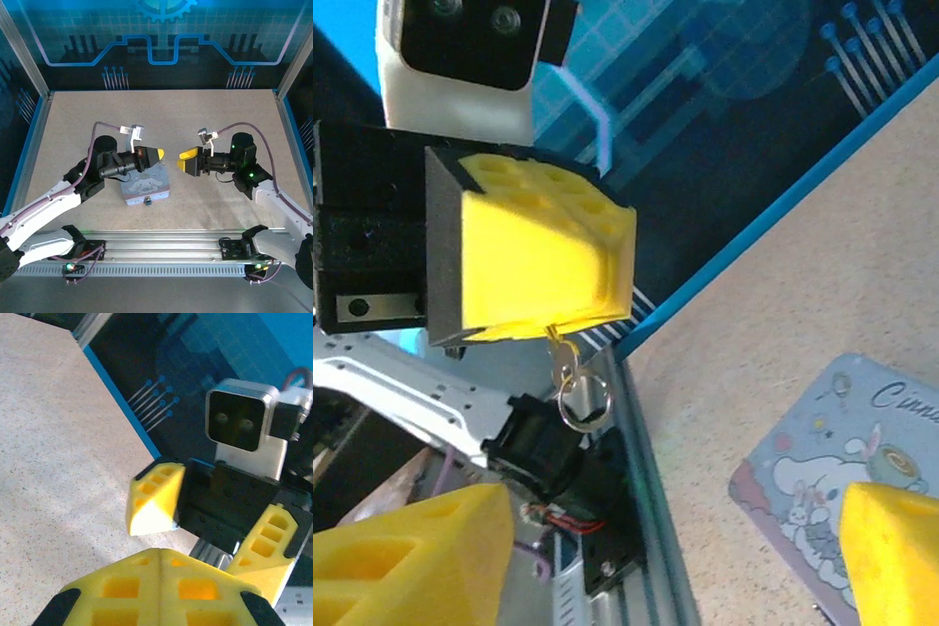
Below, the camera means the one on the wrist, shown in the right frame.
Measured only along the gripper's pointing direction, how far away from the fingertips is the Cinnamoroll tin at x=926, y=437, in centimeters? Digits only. 14.8
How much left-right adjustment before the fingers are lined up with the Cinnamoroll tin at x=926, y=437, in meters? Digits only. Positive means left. -0.137
